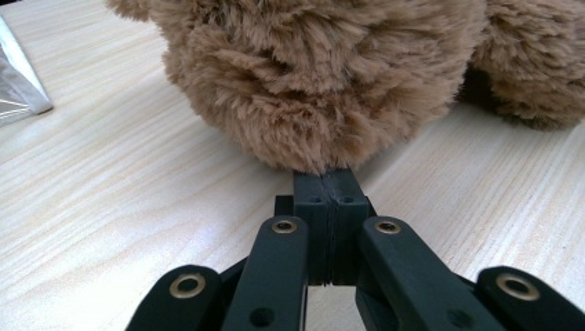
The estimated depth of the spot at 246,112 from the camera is 9.4 centimetres.
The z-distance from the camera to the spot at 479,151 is 16.0 centimetres.
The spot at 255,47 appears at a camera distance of 8.6 centimetres.
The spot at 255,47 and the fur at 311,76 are 1.8 centimetres apart.
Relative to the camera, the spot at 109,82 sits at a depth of 21.0 centimetres.
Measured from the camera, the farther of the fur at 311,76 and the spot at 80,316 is the spot at 80,316.
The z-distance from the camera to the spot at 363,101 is 9.3 centimetres.
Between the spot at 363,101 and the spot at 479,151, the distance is 10.4 centimetres.
